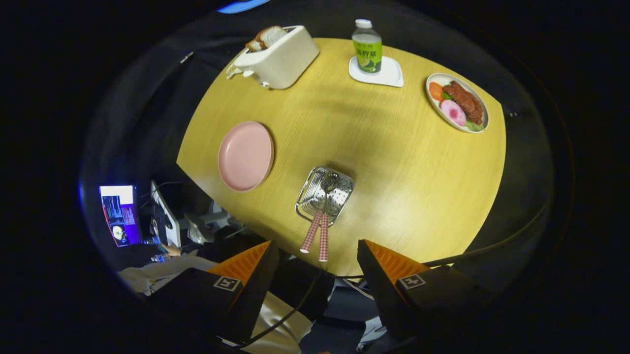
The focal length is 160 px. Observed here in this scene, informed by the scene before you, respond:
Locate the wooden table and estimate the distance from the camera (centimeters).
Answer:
(393,162), 31.0 centimeters

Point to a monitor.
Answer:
(118, 214)

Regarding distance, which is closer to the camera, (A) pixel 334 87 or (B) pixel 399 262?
(B) pixel 399 262

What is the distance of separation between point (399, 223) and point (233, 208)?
1.491 feet

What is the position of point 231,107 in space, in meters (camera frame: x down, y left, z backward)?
(-0.298, 0.302, -0.430)

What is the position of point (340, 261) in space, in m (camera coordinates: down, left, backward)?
(0.219, -0.051, -0.350)

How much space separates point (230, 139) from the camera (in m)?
0.400

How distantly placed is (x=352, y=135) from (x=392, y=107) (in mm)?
128

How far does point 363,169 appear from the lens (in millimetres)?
328

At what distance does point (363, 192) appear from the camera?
0.329 m

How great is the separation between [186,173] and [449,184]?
885 mm

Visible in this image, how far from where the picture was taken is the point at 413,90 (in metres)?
0.284

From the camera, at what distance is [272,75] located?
0.286 meters

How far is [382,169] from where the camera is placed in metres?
0.317

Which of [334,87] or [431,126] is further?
[334,87]

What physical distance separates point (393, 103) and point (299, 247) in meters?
0.465

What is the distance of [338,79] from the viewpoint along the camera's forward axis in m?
0.336

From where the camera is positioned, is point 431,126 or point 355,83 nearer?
point 431,126

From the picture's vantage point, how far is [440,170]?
0.280 meters
